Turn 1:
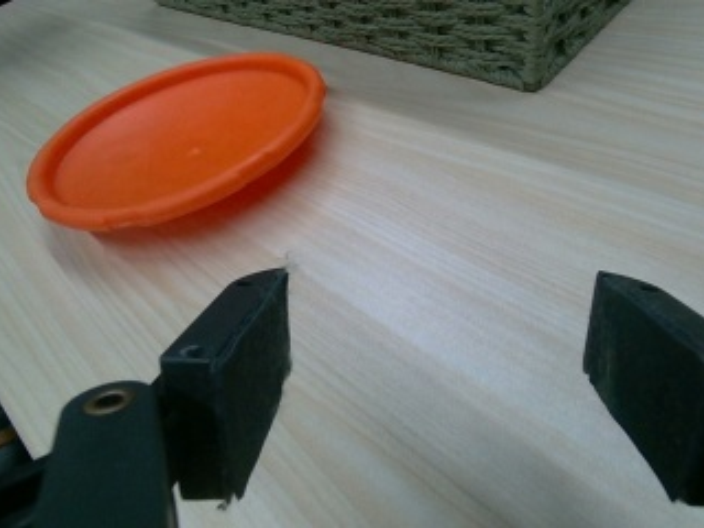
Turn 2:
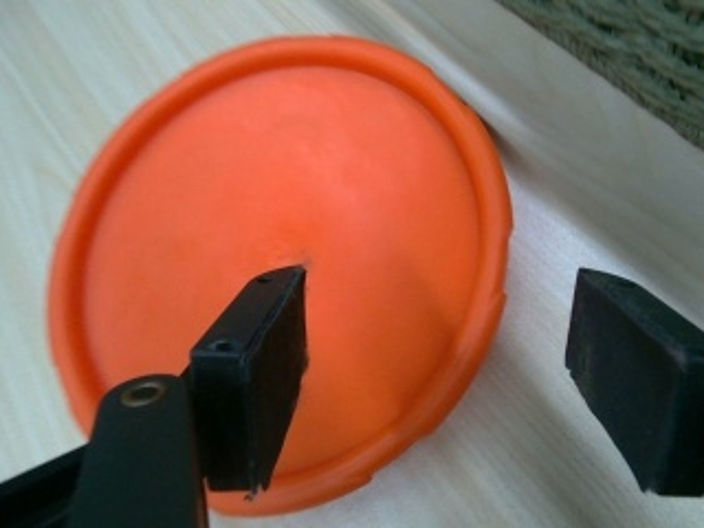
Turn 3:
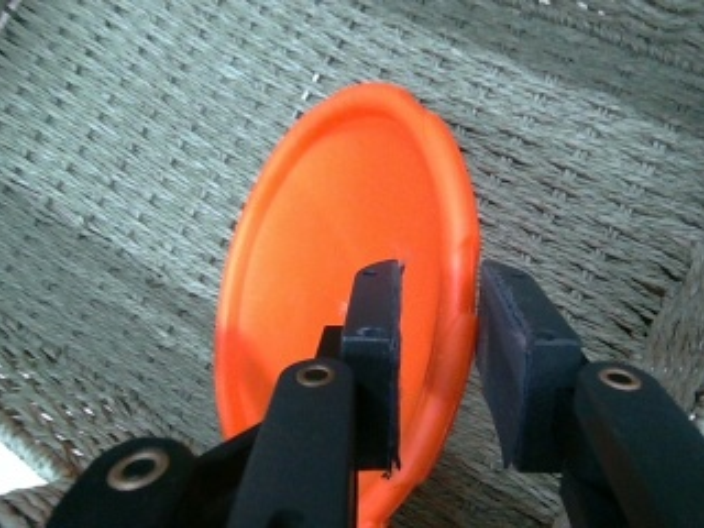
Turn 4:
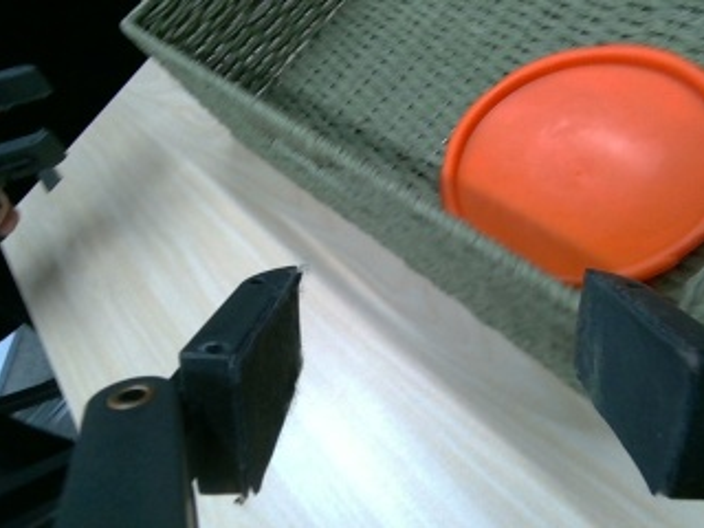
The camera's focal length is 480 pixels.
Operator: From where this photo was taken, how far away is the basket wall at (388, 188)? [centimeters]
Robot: 16.7cm
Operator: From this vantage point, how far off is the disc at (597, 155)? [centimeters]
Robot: 24.2cm
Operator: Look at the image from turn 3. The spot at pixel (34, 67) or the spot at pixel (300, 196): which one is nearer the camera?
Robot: The spot at pixel (300, 196)
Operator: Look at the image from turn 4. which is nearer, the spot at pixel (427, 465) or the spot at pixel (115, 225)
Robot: The spot at pixel (427, 465)
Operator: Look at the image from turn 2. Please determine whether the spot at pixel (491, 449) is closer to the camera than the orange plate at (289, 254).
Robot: Yes
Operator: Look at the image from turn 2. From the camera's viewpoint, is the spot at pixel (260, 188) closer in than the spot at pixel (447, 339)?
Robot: No
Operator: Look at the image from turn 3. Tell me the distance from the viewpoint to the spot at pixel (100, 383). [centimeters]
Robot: 23.1cm
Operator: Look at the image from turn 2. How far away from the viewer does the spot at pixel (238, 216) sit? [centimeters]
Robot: 17.1cm
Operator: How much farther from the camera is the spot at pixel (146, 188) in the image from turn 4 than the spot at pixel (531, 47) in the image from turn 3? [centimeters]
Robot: 25.7cm
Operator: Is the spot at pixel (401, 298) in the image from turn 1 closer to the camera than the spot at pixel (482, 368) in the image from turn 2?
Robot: No
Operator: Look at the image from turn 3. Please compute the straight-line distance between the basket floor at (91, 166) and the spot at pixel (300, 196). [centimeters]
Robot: 13.0cm
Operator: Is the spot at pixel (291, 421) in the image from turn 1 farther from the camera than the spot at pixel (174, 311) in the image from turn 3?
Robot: No
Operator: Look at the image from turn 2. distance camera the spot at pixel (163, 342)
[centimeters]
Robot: 16.2cm
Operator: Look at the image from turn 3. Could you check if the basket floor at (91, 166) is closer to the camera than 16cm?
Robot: No
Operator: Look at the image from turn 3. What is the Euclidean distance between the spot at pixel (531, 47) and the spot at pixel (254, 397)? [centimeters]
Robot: 19.7cm
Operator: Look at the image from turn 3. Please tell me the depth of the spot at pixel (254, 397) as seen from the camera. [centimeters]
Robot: 19.8cm
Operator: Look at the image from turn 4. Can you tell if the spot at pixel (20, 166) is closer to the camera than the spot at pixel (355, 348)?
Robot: No
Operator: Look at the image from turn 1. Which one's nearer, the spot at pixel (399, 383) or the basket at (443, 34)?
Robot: The spot at pixel (399, 383)
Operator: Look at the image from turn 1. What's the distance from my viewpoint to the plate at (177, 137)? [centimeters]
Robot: 27.1cm
